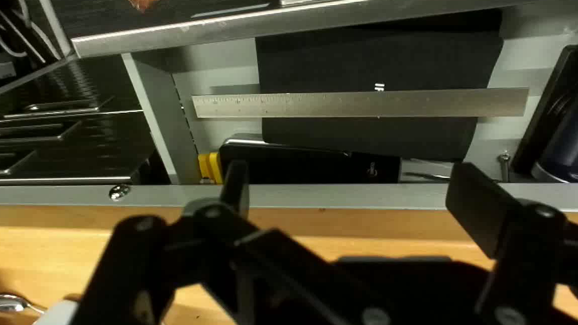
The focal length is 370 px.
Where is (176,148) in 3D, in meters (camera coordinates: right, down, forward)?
(-0.122, -0.015, 0.397)

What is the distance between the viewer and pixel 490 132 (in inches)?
14.49

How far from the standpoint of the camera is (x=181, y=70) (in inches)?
15.33

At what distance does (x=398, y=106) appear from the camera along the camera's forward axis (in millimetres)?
339

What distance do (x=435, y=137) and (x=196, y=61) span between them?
0.25 metres

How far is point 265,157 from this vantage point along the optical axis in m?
0.42

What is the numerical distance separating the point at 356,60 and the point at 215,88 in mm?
154

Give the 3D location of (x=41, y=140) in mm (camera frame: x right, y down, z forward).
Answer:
(-400, -35, 590)

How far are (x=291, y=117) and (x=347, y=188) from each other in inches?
3.61

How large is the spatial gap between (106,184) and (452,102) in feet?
1.31

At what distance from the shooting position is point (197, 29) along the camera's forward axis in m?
0.30

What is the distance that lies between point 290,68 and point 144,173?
9.67 inches

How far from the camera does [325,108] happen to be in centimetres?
35.9

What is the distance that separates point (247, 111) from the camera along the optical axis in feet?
1.25

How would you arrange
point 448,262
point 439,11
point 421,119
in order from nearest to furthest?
point 448,262, point 439,11, point 421,119

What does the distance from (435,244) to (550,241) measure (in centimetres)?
18.8

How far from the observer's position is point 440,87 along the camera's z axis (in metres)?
0.32

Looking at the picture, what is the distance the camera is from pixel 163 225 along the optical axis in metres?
0.11

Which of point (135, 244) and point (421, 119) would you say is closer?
point (135, 244)

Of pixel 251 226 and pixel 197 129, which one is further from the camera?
pixel 197 129

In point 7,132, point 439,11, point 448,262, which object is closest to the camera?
point 448,262

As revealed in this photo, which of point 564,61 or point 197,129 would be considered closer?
point 564,61

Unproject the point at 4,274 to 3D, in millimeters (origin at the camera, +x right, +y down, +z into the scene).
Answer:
(-338, 133, 434)
